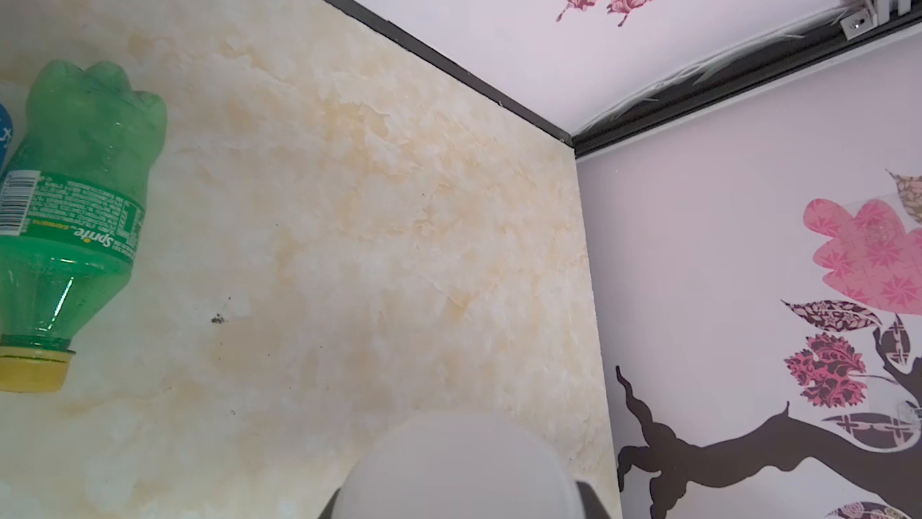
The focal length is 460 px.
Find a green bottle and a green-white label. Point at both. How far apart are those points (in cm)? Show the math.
Green bottle: at (56, 249), depth ≈ 21.3 cm
Green-white label: at (51, 206), depth ≈ 21.4 cm
Offset in the image plane ≈ 1.9 cm
Depth offset = 21.4 - 21.3 = 0.1 cm
Straight-line distance = √(offset in the image plane² + depth offset²) = √(1.9² + 0.1²) = 1.9 cm
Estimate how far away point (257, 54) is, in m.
0.378
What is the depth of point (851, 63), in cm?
59.8
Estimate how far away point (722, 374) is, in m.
0.659
